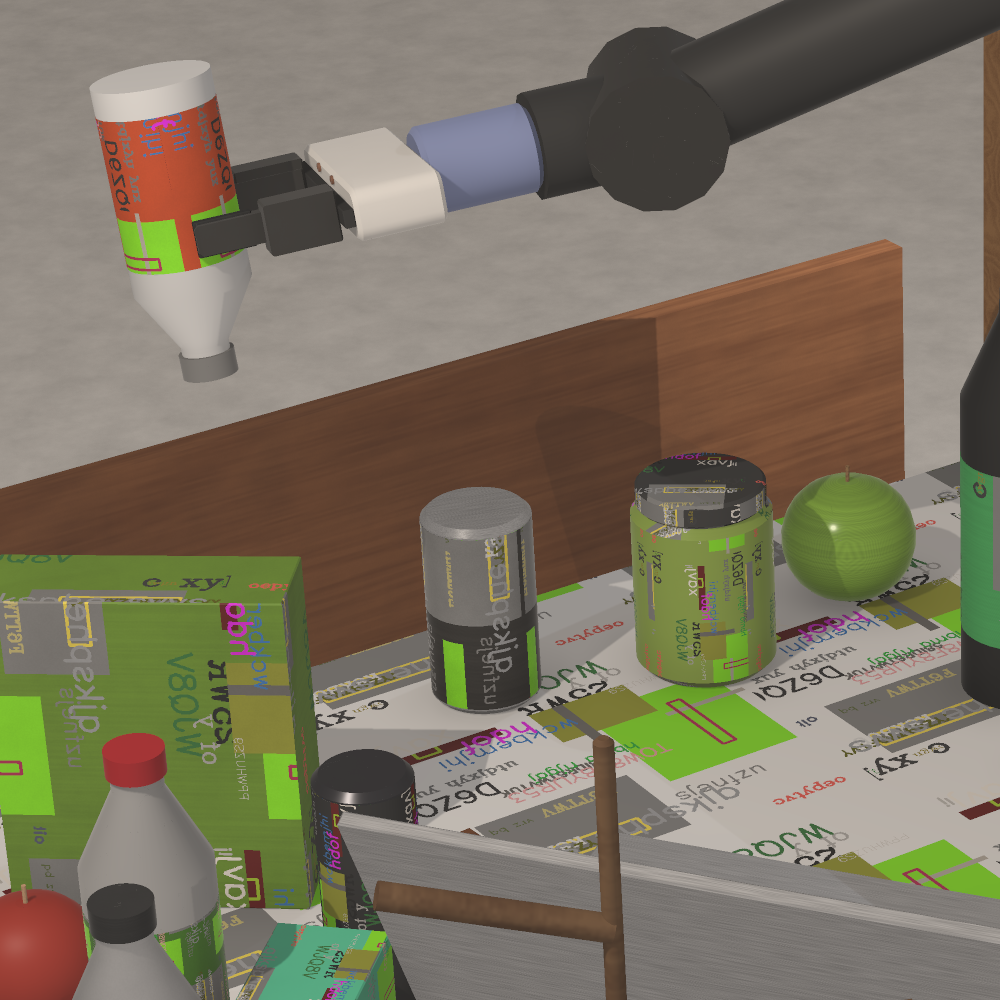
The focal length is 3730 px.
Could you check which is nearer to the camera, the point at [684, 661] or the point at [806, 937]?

The point at [806, 937].

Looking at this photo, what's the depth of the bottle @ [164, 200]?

1.93 meters.

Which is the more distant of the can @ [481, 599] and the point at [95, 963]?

The can @ [481, 599].

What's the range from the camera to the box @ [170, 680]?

1.98 meters.

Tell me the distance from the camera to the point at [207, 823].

2.01 meters.

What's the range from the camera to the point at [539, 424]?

2.47 meters.

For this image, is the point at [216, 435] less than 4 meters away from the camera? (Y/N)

Y.

